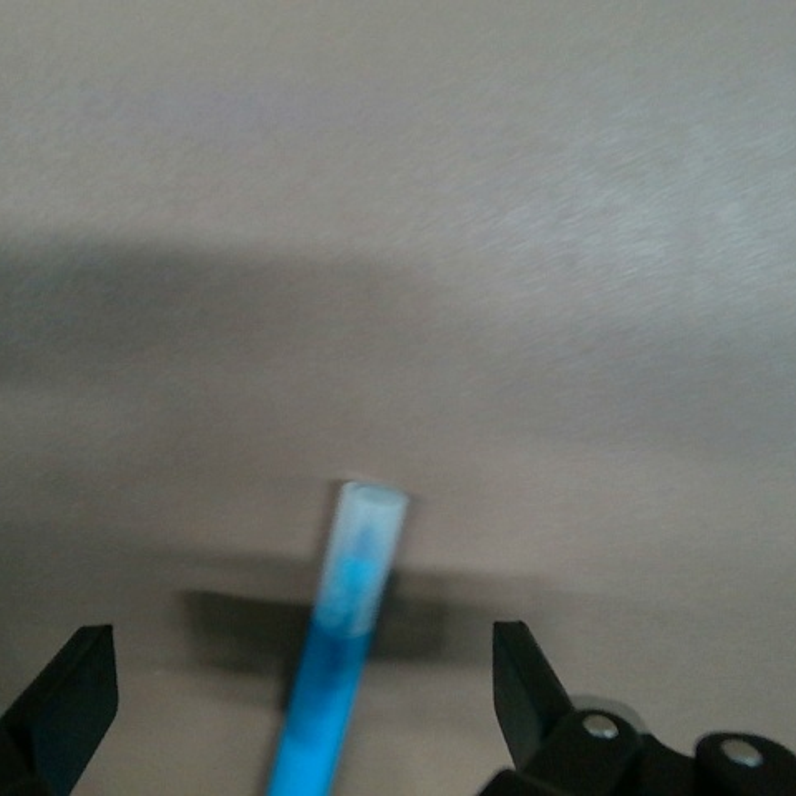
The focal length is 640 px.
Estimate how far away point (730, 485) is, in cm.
15.3
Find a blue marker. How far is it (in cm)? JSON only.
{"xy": [370, 509], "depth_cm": 15.4}
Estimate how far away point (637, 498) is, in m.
0.155
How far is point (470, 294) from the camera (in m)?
0.147
